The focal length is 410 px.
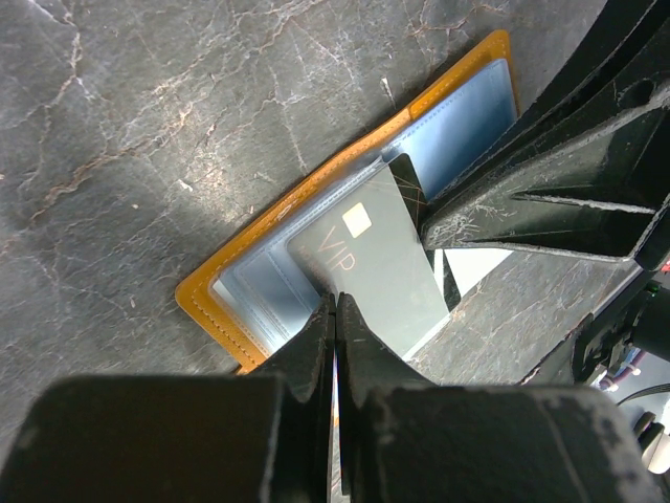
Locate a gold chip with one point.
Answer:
(357, 220)

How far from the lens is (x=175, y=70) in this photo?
0.10 metres

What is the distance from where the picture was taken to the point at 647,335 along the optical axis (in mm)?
369

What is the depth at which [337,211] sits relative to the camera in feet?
0.46

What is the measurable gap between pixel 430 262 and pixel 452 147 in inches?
1.87

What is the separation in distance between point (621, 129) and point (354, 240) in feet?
0.32

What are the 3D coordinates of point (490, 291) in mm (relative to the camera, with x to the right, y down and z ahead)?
(86, 23, 237)

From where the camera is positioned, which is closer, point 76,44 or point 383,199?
point 76,44

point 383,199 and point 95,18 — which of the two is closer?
point 95,18

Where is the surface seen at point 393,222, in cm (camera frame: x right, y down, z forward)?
(1.9, -1.1, 15.3)

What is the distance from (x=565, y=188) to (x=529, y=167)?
0.02m

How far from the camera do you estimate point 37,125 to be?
9.3cm

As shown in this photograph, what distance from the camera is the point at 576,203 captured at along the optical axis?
14.5cm

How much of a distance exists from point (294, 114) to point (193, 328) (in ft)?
0.25

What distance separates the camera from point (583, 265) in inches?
12.04

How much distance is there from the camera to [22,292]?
0.10 m

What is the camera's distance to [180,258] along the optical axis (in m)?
0.12

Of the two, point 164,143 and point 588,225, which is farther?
point 588,225
